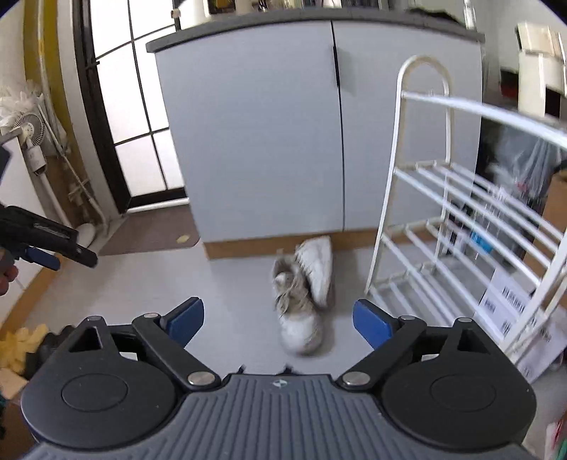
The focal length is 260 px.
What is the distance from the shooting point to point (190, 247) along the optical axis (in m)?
1.052

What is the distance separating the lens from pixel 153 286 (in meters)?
0.879

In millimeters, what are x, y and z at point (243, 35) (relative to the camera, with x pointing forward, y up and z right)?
(517, 527, -95)

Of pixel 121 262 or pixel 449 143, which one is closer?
pixel 449 143

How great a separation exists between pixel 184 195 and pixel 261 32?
1017 mm

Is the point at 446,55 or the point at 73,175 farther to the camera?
the point at 73,175

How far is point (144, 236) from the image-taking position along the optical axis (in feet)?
3.862

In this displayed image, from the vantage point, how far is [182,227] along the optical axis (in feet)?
3.903

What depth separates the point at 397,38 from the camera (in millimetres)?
502

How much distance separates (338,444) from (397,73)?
78.6cm

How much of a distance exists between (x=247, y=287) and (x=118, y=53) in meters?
1.325

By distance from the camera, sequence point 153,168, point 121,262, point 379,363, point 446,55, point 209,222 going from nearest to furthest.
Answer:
point 379,363, point 446,55, point 209,222, point 121,262, point 153,168

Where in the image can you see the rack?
(461, 212)

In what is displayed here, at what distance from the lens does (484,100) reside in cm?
73.2

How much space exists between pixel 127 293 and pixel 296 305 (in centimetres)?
64.8

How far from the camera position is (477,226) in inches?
12.69

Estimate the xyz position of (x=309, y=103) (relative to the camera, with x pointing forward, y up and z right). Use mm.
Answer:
(630, 366, 76)

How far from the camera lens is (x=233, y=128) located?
26.56 inches
